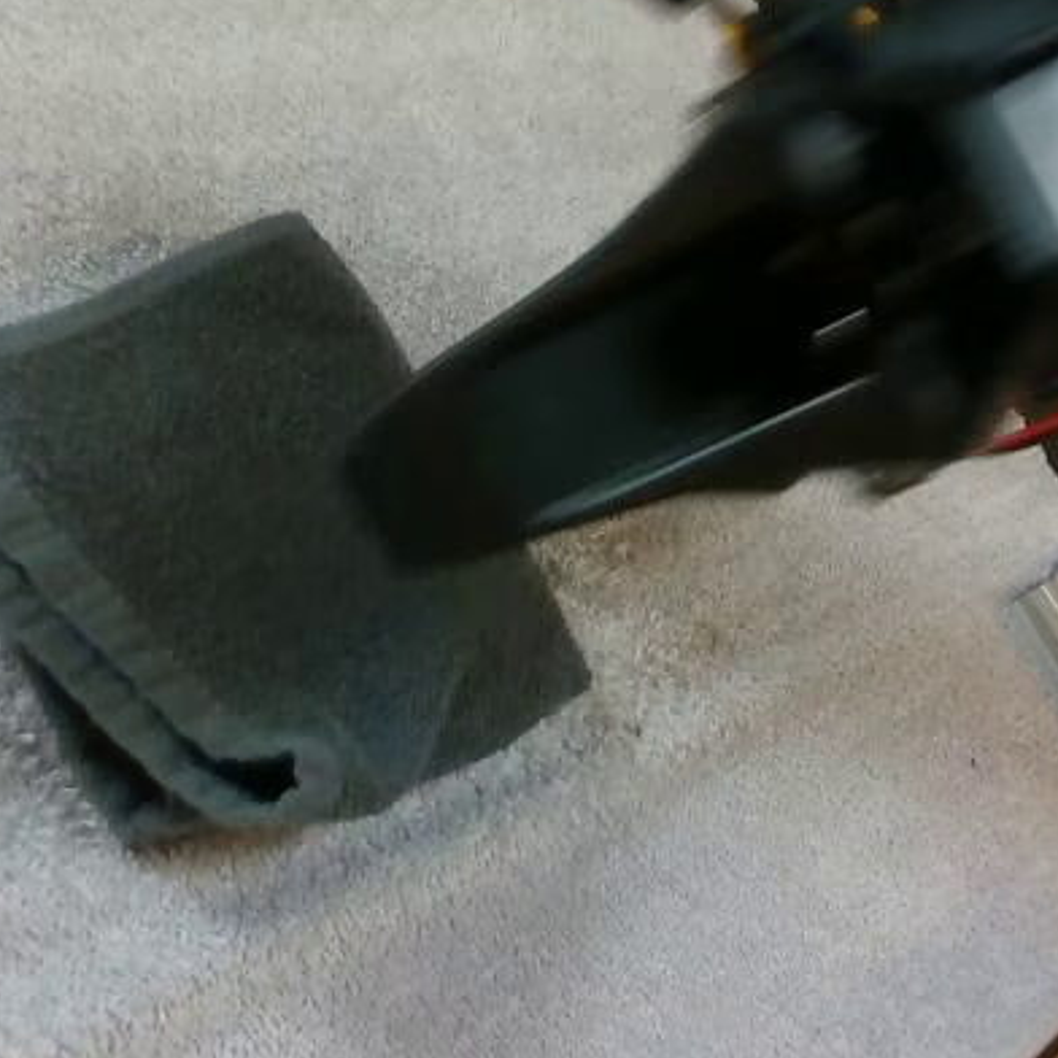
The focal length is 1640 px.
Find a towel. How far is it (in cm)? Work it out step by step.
Position in the image: (214, 516)
Edge pixels: (94, 298), (382, 808)
Size in pixels = √((382 − 94)² + (808 − 298)²) = 586 px
Physical size ≈ 14.4 cm
Depth = focal length × physical size ÷ size in pixels = 1640 × 14.4 ÷ 586 = 40.3 cm
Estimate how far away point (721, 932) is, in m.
0.447
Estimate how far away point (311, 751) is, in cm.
36.9
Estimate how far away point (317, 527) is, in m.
0.412
